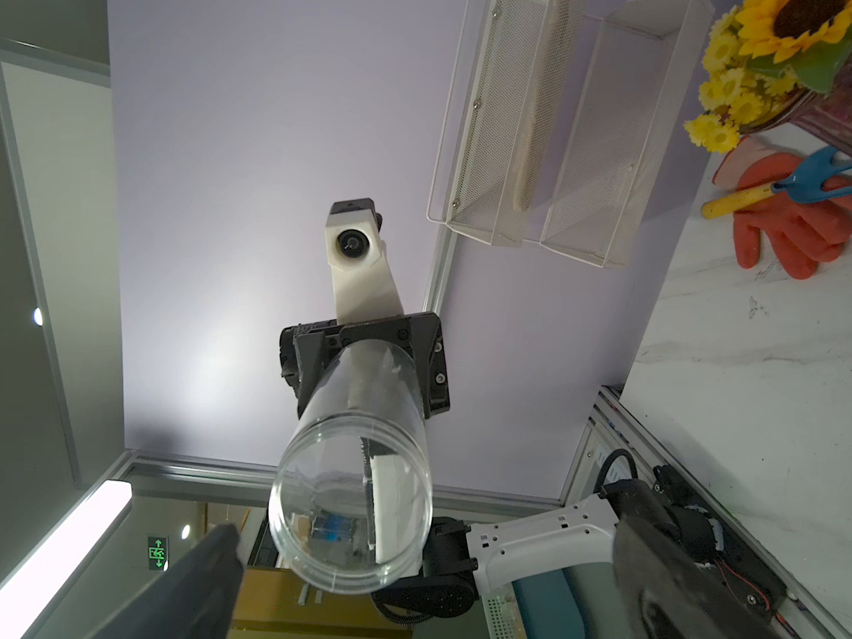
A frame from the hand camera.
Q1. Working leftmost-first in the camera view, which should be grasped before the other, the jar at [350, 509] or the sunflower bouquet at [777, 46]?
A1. The jar

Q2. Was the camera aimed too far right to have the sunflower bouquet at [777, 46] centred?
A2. No

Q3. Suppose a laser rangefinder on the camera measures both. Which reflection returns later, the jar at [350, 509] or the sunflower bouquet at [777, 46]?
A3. The sunflower bouquet

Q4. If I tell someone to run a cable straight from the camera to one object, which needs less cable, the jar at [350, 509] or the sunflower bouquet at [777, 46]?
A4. The jar

